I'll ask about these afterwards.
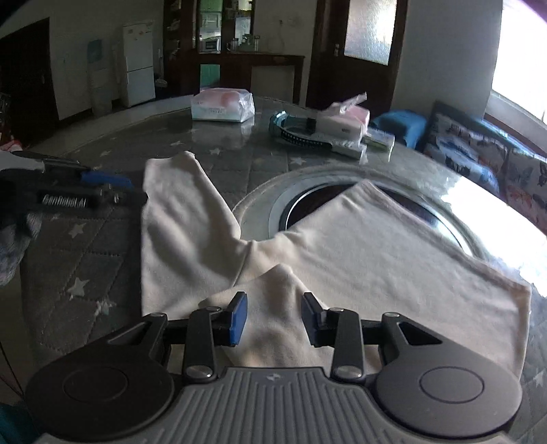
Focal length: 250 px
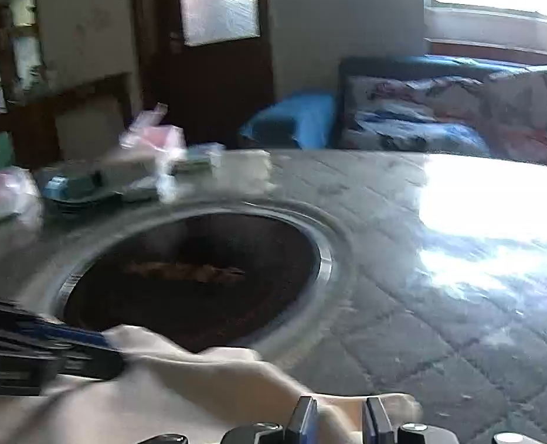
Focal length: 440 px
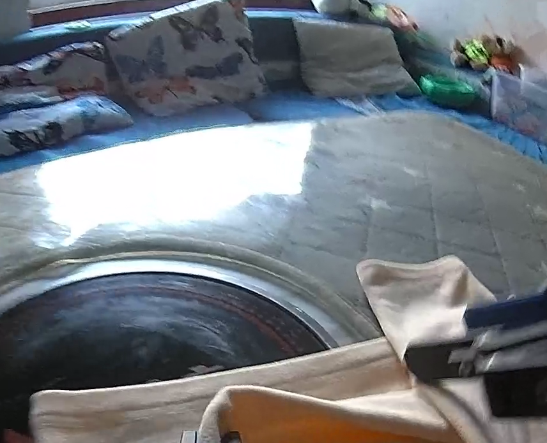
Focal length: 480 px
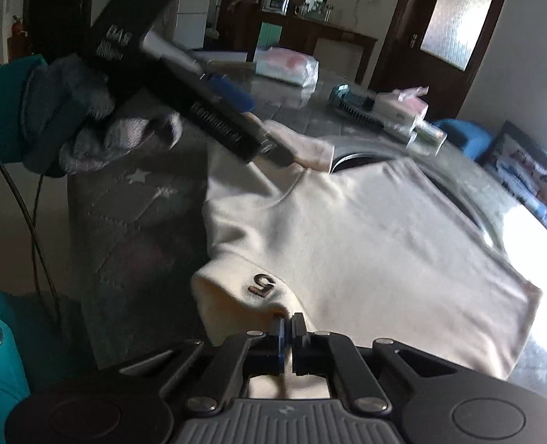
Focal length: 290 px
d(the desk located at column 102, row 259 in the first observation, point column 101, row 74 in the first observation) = 440 cm
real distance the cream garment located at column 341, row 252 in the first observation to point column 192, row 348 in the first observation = 19 cm
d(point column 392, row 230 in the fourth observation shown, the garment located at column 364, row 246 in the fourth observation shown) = 5 cm
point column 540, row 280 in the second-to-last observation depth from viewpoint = 33 cm
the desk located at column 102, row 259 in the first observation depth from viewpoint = 20 cm
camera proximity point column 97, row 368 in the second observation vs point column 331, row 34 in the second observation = Point column 97, row 368 in the second observation
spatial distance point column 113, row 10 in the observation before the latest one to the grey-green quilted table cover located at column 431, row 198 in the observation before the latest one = 213 cm
